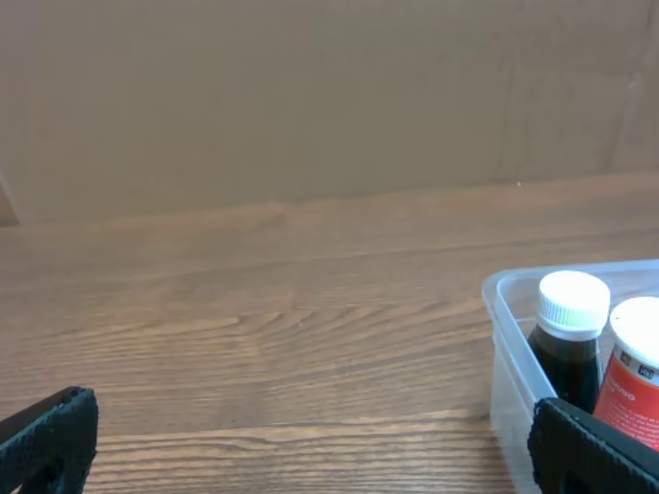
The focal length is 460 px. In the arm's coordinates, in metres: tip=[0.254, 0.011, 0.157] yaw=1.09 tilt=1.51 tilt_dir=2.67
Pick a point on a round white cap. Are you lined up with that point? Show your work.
Round white cap: pixel (572, 309)
Where the gripper would land, going straight down: below the image
Gap right in the image ~ 0.112 m
Gap up in the image ~ 0.098 m
Image right, in the arm's axes = (cos(yaw), sin(yaw)) = (cos(1.09), sin(1.09)) = (0.462, 0.887)
Image up, in the arm's axes = (-sin(yaw), cos(yaw)) = (-0.887, 0.462)
Move = gap right * image right + gap up * image up = 0.112 * (0.462, 0.887) + 0.098 * (-0.887, 0.462) = (-0.035, 0.145) m
Target = tip + move = (0.254, 0.011) + (-0.035, 0.145) = (0.219, 0.156) m
Distance to move = sqrt((-0.035)**2 + 0.145**2) = 0.149 m
Lined up (within 0.02 m)? 0.149 >= 0.02, so no
